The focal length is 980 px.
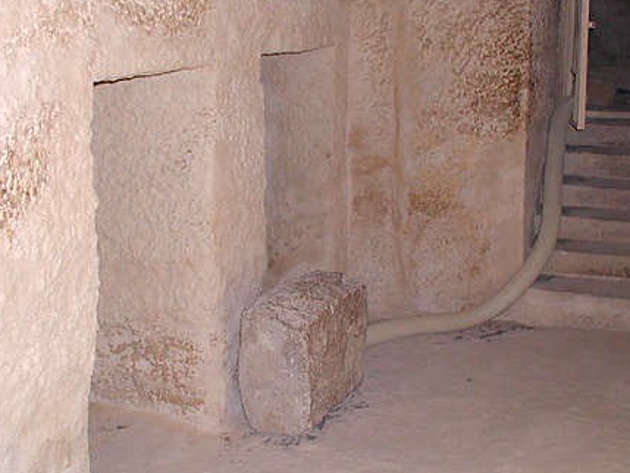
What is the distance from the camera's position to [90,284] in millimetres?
3291

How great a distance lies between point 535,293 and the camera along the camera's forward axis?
6.09m

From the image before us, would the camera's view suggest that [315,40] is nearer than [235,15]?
No

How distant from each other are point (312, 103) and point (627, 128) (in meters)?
2.93

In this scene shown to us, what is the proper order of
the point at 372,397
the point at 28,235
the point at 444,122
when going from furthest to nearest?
1. the point at 444,122
2. the point at 372,397
3. the point at 28,235

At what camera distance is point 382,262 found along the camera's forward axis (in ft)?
19.9

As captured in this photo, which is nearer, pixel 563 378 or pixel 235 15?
pixel 235 15

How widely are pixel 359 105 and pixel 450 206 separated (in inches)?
32.9

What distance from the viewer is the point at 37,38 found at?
2.88 meters

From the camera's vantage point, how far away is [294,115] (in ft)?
18.2

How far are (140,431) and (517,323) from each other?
8.68ft

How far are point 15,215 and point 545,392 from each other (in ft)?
10.1

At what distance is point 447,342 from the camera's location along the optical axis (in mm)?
5715

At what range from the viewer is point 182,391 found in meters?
4.37

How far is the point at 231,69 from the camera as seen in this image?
411 centimetres

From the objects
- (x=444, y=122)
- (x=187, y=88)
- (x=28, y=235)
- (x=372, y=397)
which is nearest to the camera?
(x=28, y=235)

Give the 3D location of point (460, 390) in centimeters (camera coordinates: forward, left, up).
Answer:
(503, -75, -79)

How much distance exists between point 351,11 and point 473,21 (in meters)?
0.72

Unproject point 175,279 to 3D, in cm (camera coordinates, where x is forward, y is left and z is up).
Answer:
(420, 59, -18)

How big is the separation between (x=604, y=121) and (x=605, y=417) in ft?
11.8

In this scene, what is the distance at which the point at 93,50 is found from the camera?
317 cm

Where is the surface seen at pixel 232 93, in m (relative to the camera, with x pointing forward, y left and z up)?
(4.14, 0.34, 0.60)
